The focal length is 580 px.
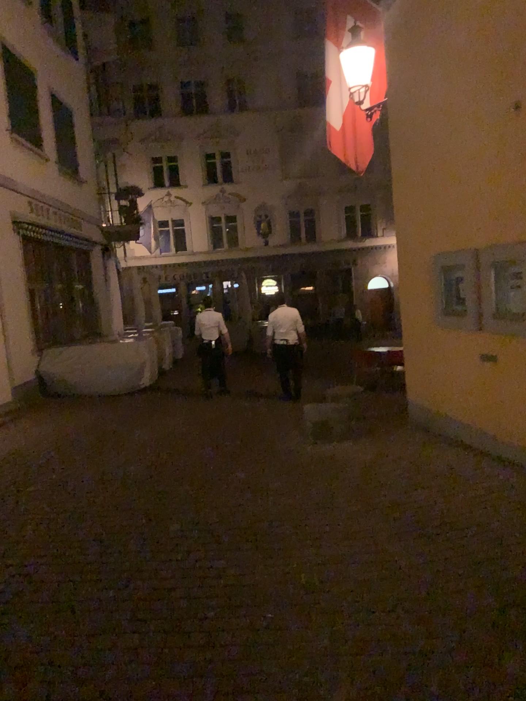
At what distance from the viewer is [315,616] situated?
2703mm

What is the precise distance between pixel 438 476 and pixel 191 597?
7.67 ft

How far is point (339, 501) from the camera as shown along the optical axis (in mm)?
4219

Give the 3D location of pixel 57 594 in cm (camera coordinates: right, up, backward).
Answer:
(-106, -131, -304)

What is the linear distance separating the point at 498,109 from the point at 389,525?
10.5ft

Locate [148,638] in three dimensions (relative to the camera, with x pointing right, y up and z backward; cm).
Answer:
(-51, -132, -261)

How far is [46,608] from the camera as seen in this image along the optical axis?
114 inches

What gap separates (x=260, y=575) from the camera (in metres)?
3.14

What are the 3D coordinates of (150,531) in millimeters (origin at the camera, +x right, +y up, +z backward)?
(-725, -1231, -3807)

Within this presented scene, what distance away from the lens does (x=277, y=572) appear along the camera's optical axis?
317 centimetres

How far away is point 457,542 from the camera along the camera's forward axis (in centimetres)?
338

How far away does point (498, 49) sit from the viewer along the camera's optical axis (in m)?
4.36

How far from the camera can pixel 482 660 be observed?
91.3 inches

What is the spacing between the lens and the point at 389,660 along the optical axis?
7.76ft
